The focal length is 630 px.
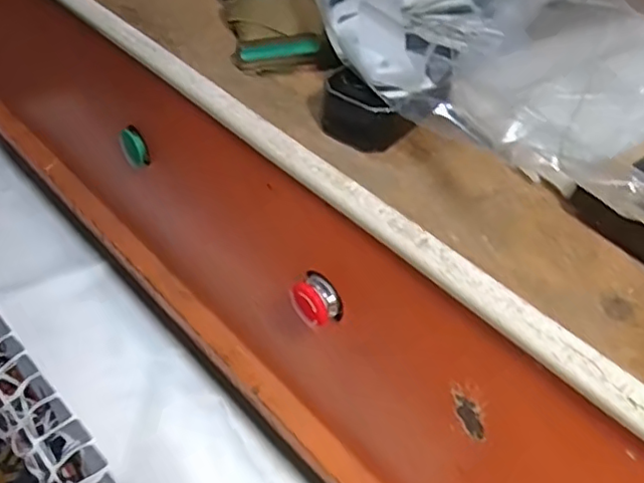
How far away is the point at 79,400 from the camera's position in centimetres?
67.6

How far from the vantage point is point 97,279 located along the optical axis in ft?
2.647

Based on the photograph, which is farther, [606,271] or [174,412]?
[174,412]

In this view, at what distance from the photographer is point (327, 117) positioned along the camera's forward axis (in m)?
0.452

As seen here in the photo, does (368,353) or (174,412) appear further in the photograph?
(174,412)

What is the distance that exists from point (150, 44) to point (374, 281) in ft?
0.885

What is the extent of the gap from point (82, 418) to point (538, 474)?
1.544ft

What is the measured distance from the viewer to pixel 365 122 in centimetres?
45.4

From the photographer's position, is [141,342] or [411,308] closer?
[411,308]

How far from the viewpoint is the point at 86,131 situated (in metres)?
1.048

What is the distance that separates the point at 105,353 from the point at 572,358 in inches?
21.81

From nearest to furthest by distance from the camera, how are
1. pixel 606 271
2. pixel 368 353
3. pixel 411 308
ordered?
pixel 606 271 < pixel 411 308 < pixel 368 353

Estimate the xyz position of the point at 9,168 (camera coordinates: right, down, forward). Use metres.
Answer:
(-0.465, -0.109, 0.914)

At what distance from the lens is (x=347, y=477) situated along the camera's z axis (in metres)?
0.545

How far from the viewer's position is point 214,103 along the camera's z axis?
0.464 meters

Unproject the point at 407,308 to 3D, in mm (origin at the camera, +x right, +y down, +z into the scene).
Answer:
(57, 45, 426)

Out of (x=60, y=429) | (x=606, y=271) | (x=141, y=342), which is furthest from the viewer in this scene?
(x=141, y=342)

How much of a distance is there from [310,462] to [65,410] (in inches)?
11.23

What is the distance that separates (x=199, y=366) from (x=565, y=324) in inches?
18.46

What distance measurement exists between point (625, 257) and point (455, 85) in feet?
0.541

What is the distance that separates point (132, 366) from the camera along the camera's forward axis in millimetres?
713

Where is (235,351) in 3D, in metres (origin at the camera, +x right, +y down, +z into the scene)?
(-0.085, 0.108, 0.613)

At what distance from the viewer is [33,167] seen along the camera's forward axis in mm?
808
